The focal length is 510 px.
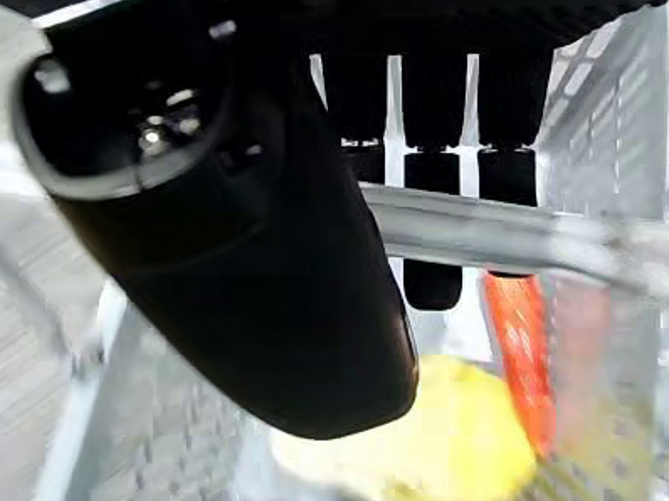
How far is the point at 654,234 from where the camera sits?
4.08 inches

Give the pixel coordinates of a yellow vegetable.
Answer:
(419, 454)

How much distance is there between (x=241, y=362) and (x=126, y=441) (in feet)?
0.682

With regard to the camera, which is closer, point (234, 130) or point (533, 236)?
point (234, 130)

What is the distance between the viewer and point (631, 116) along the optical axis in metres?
0.239

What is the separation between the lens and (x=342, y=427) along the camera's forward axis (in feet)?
0.266

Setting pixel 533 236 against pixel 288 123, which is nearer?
pixel 288 123

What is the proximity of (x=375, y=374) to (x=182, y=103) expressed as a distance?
4.5cm

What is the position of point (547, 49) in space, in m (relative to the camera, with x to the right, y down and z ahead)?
(0.037, -0.035, 0.082)

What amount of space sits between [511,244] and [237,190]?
3.01 inches

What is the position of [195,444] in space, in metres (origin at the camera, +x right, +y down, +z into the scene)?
(-0.082, 0.115, 0.328)

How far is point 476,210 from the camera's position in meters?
0.109

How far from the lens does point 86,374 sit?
0.213 metres

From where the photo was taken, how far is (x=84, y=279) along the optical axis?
2.822 feet

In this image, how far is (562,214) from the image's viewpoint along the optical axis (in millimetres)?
109

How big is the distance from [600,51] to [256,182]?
0.294 meters

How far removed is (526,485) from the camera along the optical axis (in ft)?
1.000
